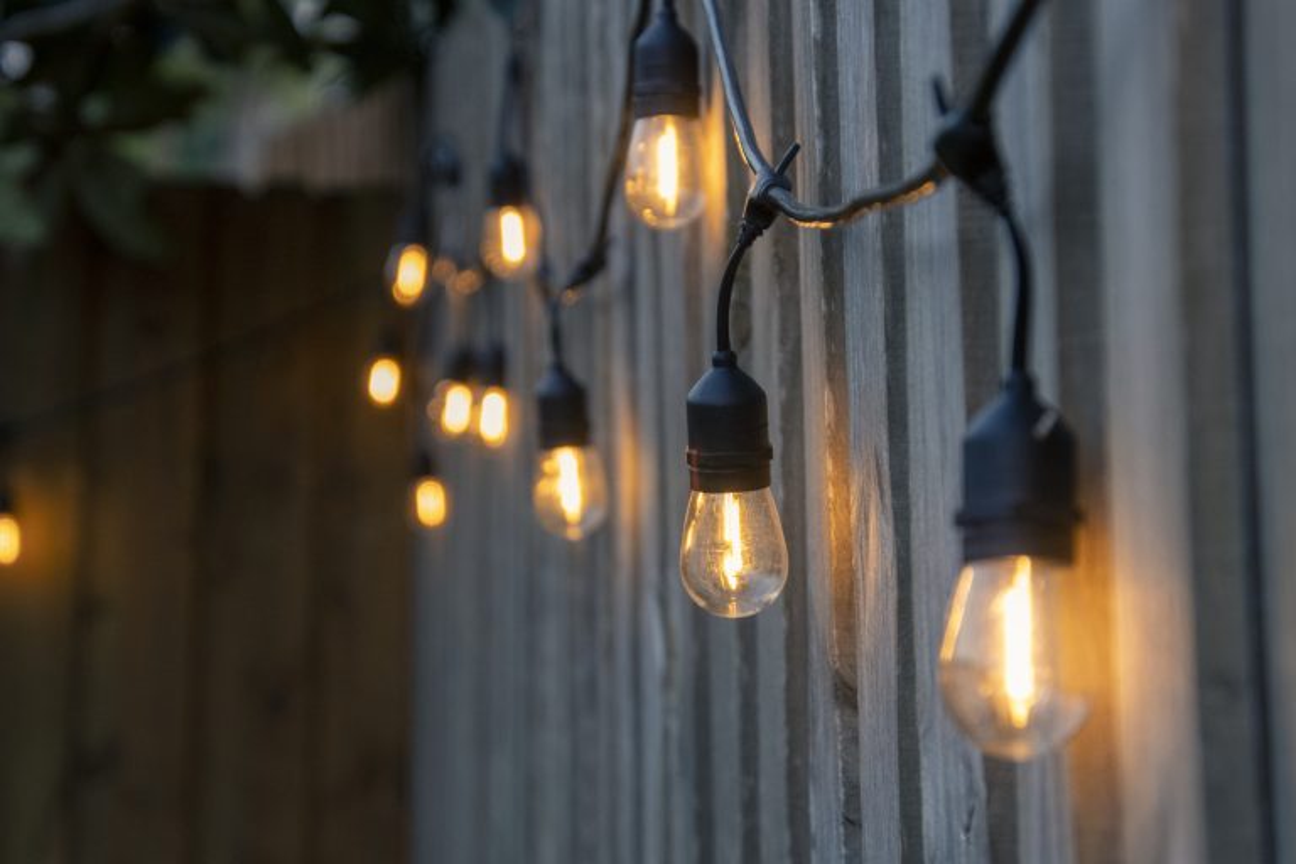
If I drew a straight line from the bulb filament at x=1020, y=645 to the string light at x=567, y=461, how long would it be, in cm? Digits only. 71.5
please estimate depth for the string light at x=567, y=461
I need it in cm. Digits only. 139.8
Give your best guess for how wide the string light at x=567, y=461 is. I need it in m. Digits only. 0.042
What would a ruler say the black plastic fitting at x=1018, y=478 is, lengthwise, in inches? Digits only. 2.2
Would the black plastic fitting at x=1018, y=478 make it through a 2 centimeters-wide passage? no
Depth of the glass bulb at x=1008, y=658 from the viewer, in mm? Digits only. 704
